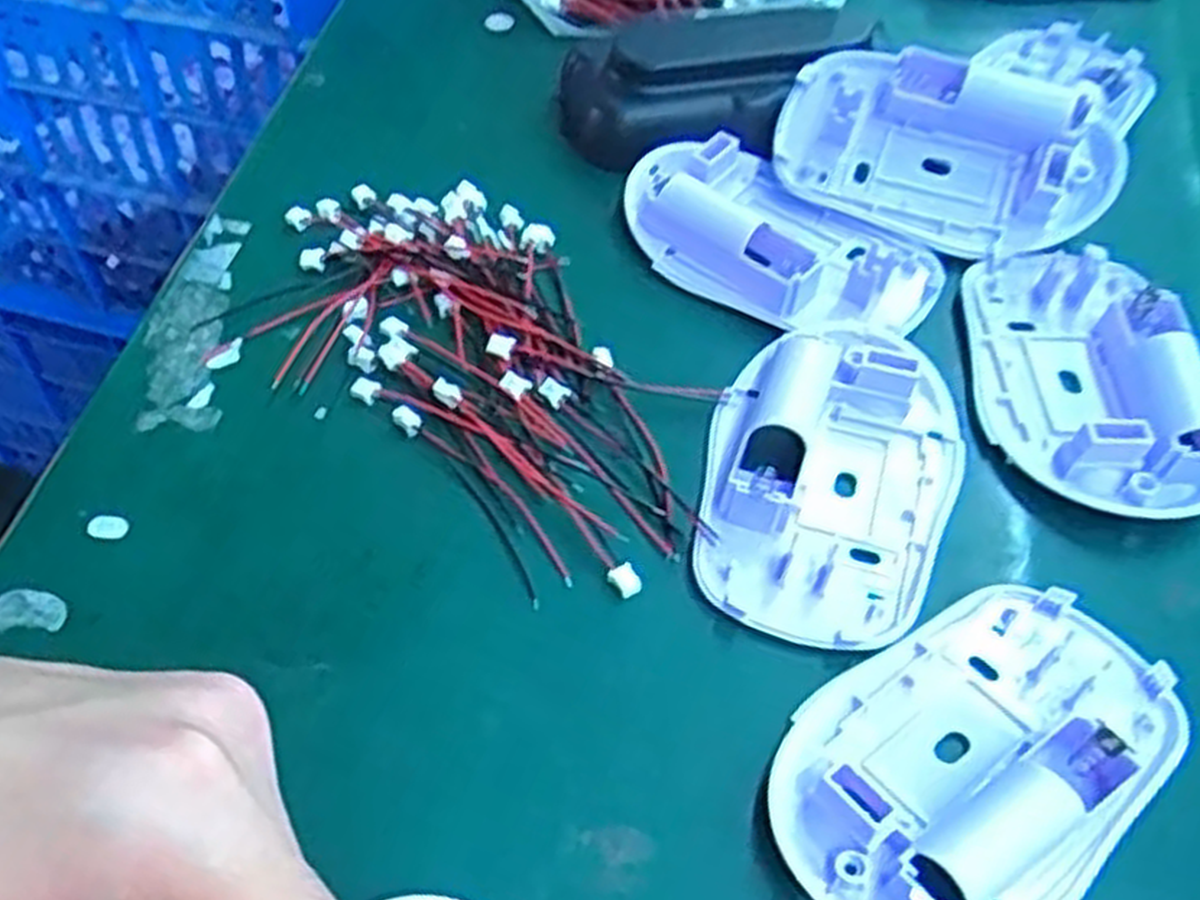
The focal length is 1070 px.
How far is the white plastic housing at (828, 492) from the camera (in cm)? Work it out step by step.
Edge pixels: (826, 330), (826, 650)
True size ≈ 8.1 cm
Size in pixels = 650 - 330 = 320 px
Depth = focal length × true size / size in pixels = 1070 × 8.1 / 320 = 27.1 cm
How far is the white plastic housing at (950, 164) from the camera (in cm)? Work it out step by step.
Edge pixels: (779, 113), (1118, 195)
True size ≈ 10.3 cm
Size in pixels = √((1118 - 779)² + (195 - 113)²) = 349 px
Depth = focal length × true size / size in pixels = 1070 × 10.3 / 349 = 31.6 cm
